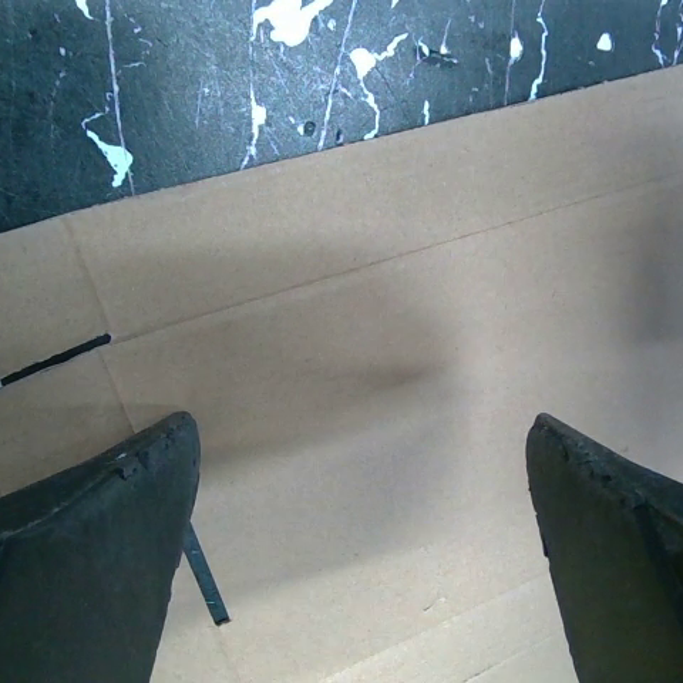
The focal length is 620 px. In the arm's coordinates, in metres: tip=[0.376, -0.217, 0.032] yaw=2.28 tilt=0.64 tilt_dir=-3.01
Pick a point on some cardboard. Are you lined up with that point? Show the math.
Cardboard: at (370, 298)
Going straight down, the gripper lands at: (339, 395)
Error right in the picture ≈ 0.009 m
Error up in the picture ≈ 0.025 m
Picture right, in the arm's axes = (cos(yaw), sin(yaw)) = (cos(2.28), sin(2.28)) = (-0.651, 0.759)
Picture up, in the arm's axes = (-sin(yaw), cos(yaw)) = (-0.759, -0.651)
Move = error right × picture right + error up × picture up = 0.009 × (-0.651, 0.759) + 0.025 × (-0.759, -0.651) = (-0.025, -0.009) m
Goal = tip + move = (0.376, -0.217) + (-0.025, -0.009) = (0.351, -0.226) m
Length of the move = √((-0.025)² + (-0.009)²) = 0.027 m
Lined up (within 0.02 m)? 0.027 ≥ 0.02, so no
